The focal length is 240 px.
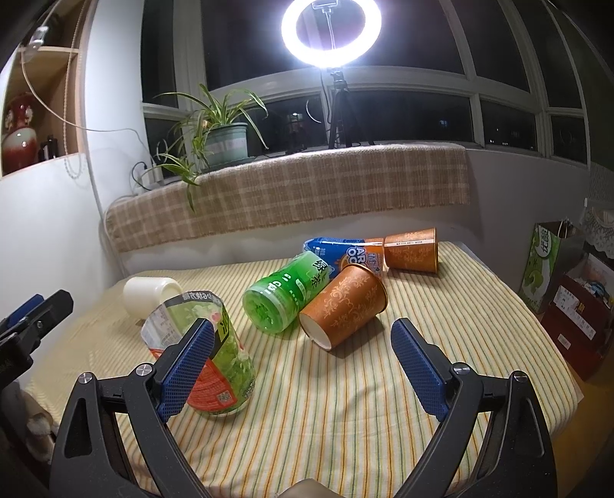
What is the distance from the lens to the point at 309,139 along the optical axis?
3.675 ft

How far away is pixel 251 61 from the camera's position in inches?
36.16

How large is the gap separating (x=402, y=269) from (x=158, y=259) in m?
0.570

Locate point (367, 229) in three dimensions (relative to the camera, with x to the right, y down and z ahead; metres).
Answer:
(0.135, -0.053, 0.474)

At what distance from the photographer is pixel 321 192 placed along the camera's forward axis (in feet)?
1.460

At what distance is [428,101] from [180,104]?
4.406 ft

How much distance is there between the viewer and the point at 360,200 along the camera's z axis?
44.9cm

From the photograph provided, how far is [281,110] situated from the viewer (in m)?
1.052

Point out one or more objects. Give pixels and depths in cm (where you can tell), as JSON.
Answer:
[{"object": "orange paper cup", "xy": [344, 307], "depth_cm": 22.8}, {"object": "plaid-covered sill", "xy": [307, 192], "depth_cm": 44.7}, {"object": "potted plant", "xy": [223, 140], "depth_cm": 52.1}, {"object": "cut green-labelled bottle cup", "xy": [213, 358]}, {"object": "striped cloth table", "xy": [345, 402], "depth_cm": 17.7}, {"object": "green bottle cup", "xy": [286, 295], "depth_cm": 26.4}]

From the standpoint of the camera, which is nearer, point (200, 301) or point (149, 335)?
point (149, 335)

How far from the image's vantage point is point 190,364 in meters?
0.082

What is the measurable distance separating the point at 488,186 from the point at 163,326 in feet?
2.101

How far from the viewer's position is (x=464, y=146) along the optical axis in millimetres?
995

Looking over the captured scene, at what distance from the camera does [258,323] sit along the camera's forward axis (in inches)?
11.06

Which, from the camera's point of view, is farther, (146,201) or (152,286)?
(146,201)

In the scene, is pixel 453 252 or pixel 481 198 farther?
pixel 481 198

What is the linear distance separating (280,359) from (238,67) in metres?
1.353

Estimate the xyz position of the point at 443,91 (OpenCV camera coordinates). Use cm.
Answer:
(77.4, -89.8, 88.5)
